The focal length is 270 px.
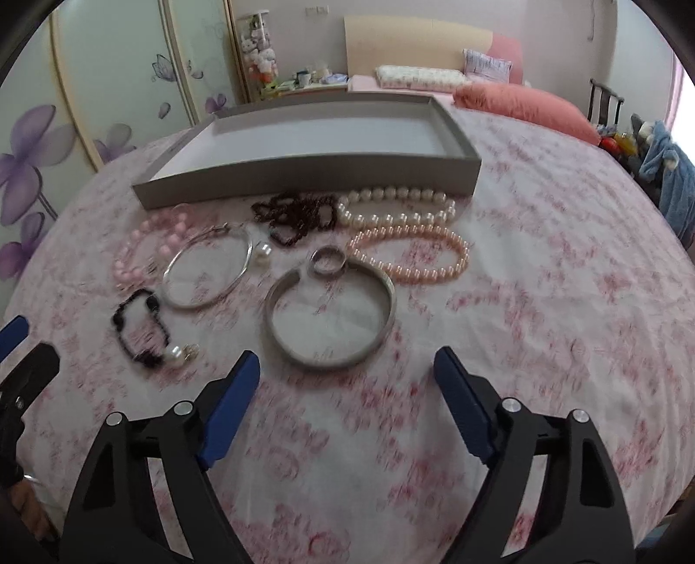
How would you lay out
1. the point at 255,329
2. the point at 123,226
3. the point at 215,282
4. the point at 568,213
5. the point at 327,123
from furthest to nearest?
the point at 327,123 → the point at 123,226 → the point at 568,213 → the point at 215,282 → the point at 255,329

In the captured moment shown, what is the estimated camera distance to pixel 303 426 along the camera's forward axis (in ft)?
0.340

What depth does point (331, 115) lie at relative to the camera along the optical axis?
31.0 cm

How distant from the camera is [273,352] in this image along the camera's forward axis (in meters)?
0.126

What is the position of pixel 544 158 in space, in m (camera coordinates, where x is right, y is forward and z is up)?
(0.253, 0.246, 0.158)

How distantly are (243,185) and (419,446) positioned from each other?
0.215m

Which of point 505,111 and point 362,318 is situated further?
point 505,111

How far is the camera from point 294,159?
17.7 centimetres

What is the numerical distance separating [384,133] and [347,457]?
29.9 centimetres

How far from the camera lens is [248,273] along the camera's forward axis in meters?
0.157

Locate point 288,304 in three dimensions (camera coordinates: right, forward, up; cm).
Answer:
(-3.2, 14.2, -1.2)

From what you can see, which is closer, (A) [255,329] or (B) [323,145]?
(A) [255,329]

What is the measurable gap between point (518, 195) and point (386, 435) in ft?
0.718

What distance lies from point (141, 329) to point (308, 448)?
131mm

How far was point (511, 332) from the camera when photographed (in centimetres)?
12.2

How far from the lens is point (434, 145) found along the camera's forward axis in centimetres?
24.7

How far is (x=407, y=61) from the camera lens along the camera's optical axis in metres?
1.510
